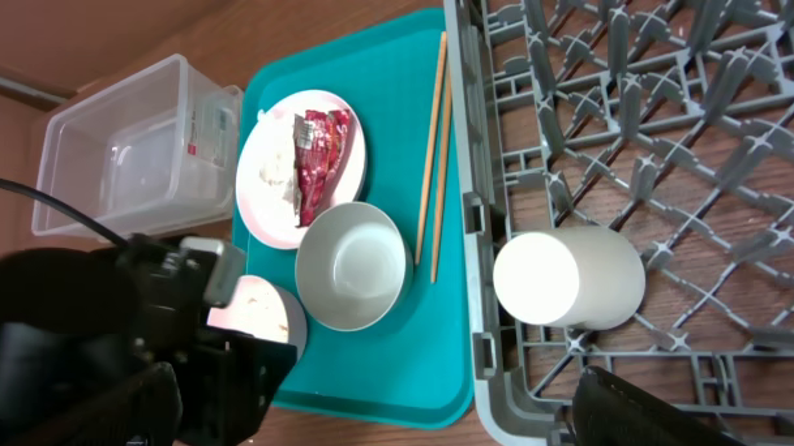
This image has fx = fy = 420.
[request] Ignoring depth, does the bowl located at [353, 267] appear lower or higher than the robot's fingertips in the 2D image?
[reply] higher
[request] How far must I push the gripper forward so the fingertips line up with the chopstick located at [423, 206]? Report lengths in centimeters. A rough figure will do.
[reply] 31 cm
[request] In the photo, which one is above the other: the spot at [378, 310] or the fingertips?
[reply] the spot at [378, 310]
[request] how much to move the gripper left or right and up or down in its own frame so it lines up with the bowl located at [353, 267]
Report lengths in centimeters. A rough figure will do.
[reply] 2 cm to the left / 14 cm down
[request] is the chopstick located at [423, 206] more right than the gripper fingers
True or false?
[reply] true
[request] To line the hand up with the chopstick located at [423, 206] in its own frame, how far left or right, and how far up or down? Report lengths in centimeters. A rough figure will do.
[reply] 4 cm to the right / 8 cm down
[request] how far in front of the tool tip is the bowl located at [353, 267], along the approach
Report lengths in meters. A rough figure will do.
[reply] 0.31 m
